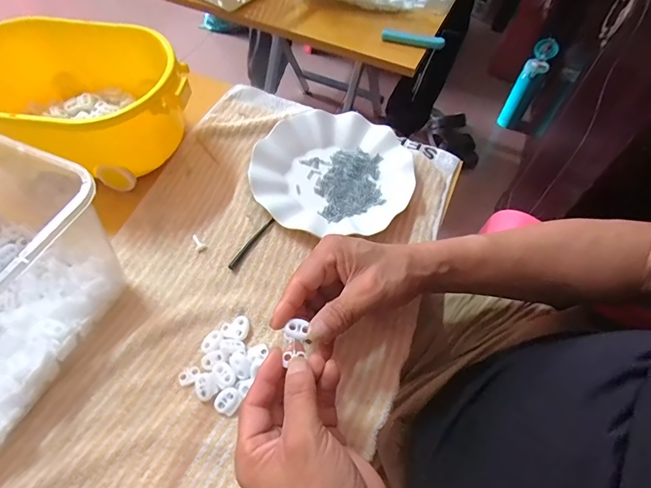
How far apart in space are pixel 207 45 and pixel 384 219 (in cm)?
155.2

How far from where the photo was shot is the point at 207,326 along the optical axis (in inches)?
14.57

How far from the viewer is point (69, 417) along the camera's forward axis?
0.327 meters

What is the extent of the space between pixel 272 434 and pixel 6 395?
0.213m

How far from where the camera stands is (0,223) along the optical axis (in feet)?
1.291

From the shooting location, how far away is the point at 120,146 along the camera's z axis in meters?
0.406

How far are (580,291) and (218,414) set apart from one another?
1.132ft

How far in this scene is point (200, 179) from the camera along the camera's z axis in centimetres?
46.3

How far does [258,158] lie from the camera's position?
1.488 ft

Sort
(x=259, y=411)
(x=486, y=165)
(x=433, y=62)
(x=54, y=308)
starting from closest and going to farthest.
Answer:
(x=259, y=411), (x=54, y=308), (x=433, y=62), (x=486, y=165)

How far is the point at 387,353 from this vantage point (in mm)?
351

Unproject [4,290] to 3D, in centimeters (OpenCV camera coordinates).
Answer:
(-29.7, 4.3, 36.7)

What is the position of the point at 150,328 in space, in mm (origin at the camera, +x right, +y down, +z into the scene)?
(-162, 78, 368)

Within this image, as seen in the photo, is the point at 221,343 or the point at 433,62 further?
the point at 433,62

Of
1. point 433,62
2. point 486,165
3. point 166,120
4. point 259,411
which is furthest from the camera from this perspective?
point 486,165

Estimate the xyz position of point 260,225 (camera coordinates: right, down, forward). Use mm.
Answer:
(-70, -20, 428)

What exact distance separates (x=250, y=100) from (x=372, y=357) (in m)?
0.382

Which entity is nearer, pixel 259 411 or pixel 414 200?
pixel 259 411

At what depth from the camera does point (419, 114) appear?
1.166m

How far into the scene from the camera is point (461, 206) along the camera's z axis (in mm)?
1128

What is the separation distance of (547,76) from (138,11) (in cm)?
149.6

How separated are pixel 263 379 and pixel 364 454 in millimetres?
110
